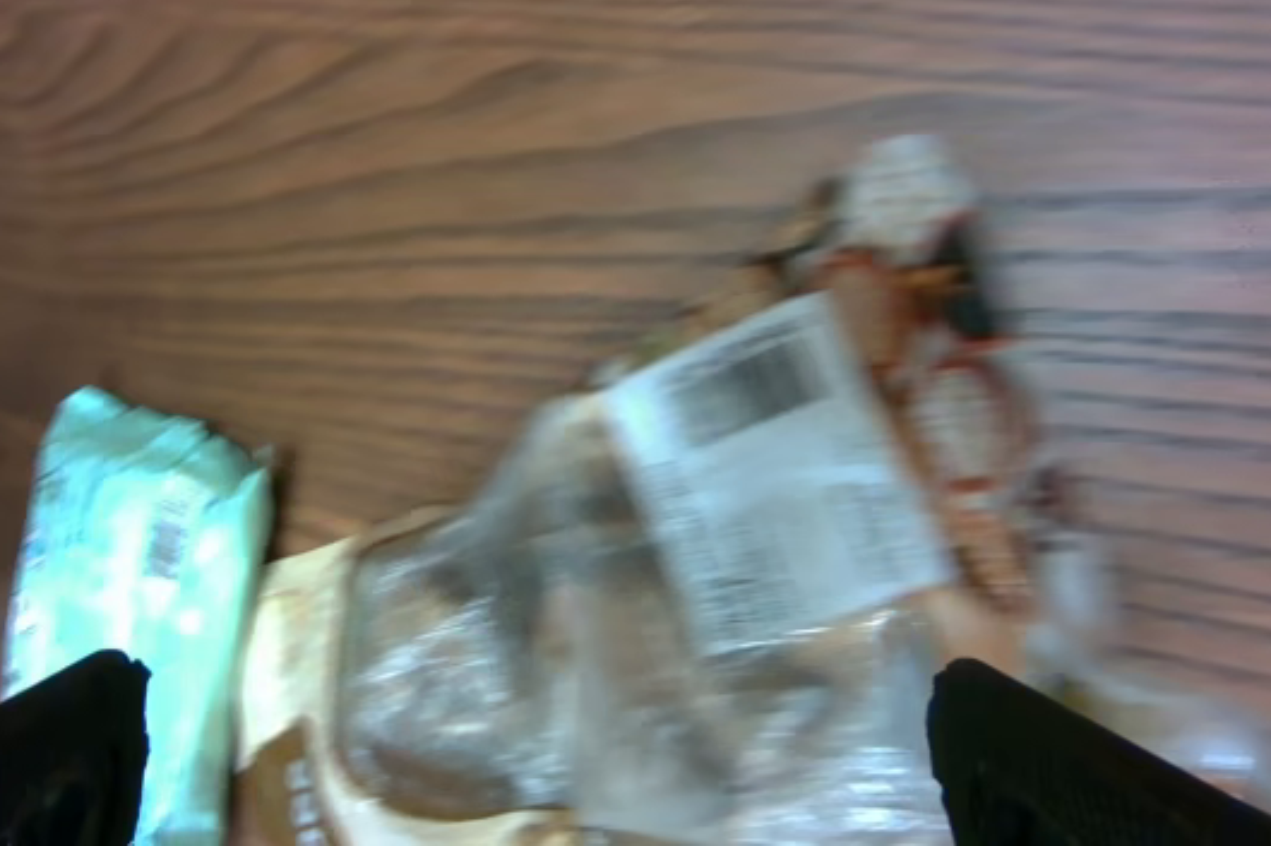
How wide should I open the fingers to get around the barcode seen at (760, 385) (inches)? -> 0.4 in, roughly.
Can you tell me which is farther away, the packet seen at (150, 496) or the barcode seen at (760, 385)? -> That's the packet.
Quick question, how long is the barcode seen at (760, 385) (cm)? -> 2.4 cm.
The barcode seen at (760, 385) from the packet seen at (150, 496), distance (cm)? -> The distance is about 15.6 cm.
